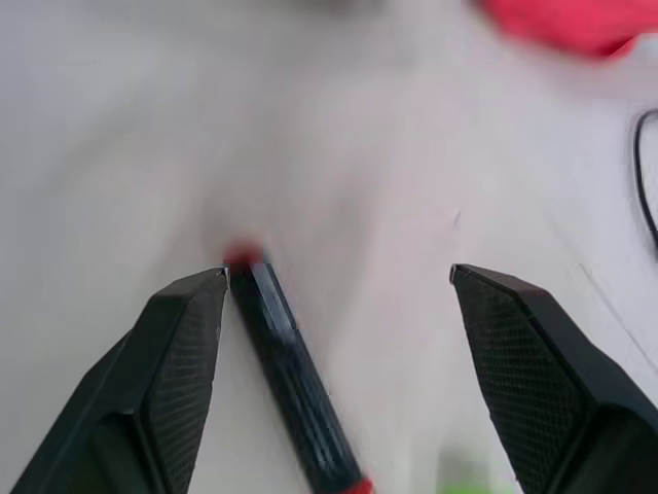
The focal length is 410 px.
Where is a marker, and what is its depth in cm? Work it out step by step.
Position in the image: (289, 372)
Endpoints: (269, 386), (313, 366)
Span in the image = √((313 − 269)² + (386 − 366)²) = 48 px
True span ≈ 1.9 cm
Depth = focal length × true span ÷ span in the image = 410 × 1.9 ÷ 48 = 16.2 cm
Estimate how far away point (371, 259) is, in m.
0.20
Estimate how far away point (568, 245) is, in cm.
26.1
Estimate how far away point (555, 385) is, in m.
0.06
